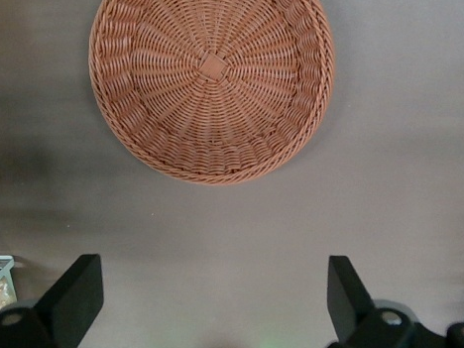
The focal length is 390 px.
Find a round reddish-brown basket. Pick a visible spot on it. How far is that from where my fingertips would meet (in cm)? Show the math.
Where the fingertips would meet: at (218, 261), depth ≈ 16.3 cm
Round reddish-brown basket: at (211, 51), depth ≈ 49.1 cm
Ahead = object depth − fingertip depth = 49.1 − 16.3 = 32.8 cm
Right of the fingertips ≈ -3.2 cm
Down from the fingertips ≈ -16.3 cm
Straight-line distance = √(ahead² + right² + down²) = √(32.8² + (-3.2)² + (-16.3)²) = 36.8 cm
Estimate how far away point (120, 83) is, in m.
0.49
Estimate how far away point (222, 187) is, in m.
0.56
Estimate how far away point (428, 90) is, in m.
0.51
